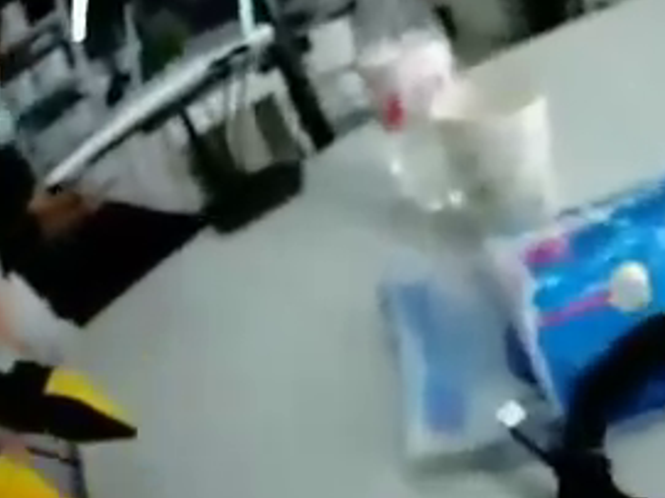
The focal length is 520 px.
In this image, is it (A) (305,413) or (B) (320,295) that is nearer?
(A) (305,413)

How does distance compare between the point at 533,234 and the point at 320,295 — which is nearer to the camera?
the point at 533,234

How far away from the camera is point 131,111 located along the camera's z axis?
18.24 inches

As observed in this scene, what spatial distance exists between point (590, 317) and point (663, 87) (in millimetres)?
338

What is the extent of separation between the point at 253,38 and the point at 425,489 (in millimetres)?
440

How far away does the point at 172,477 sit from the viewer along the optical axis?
25.4cm

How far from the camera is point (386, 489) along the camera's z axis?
190mm

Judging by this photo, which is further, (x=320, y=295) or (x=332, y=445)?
(x=320, y=295)

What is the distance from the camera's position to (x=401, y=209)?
0.376 metres

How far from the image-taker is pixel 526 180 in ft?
0.860

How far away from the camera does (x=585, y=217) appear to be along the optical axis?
0.223 metres

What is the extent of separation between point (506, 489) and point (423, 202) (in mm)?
228

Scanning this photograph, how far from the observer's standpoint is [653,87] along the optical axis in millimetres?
392

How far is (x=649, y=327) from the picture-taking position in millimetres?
158

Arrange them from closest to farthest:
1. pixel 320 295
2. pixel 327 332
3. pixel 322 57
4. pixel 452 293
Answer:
pixel 452 293
pixel 327 332
pixel 320 295
pixel 322 57

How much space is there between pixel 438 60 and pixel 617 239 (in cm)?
17.5

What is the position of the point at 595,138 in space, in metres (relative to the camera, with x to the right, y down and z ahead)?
(0.192, -0.087, 0.350)

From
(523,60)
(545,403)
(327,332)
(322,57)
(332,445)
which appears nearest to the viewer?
(545,403)

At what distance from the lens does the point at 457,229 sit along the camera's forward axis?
323 millimetres

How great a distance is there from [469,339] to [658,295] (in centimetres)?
8.4

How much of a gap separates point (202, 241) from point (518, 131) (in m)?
0.344

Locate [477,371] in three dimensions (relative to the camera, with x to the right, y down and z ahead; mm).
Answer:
(59, 51, 206)

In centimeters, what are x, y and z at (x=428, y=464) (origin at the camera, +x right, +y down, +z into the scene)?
(3.4, 8.5, 19.1)
